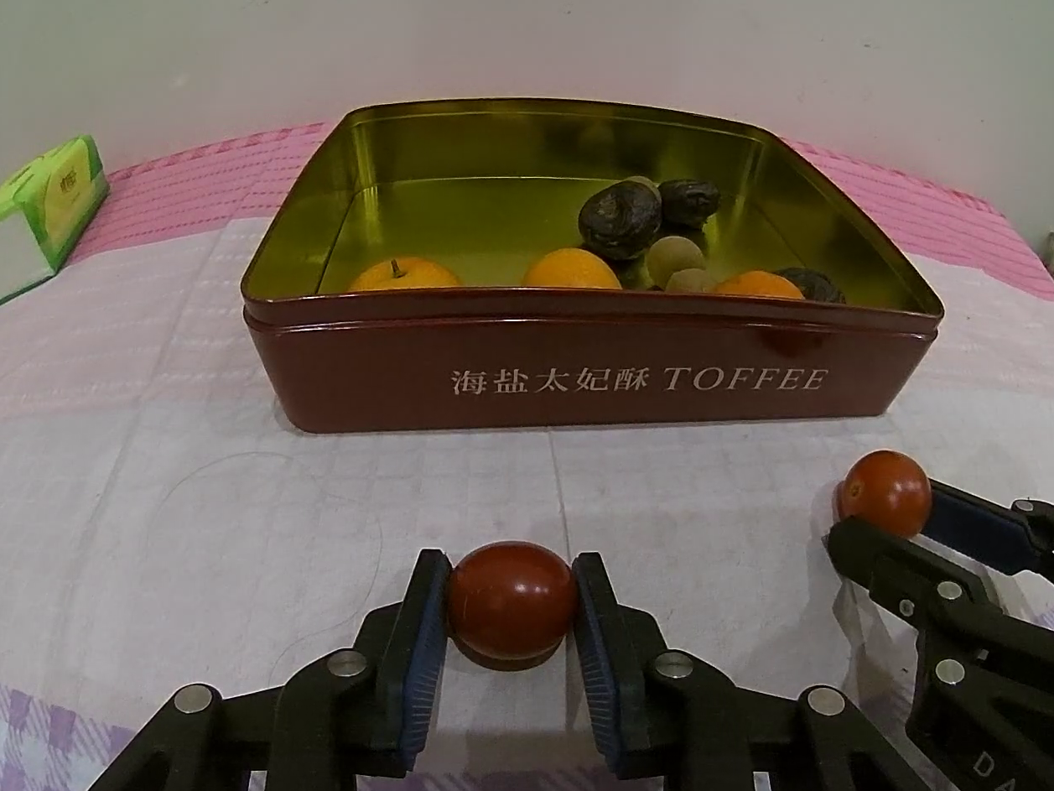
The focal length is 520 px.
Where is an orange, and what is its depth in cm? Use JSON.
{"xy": [563, 266], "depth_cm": 15.8}
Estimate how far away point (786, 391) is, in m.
0.150
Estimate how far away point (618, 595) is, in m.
0.125
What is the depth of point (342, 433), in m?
0.155
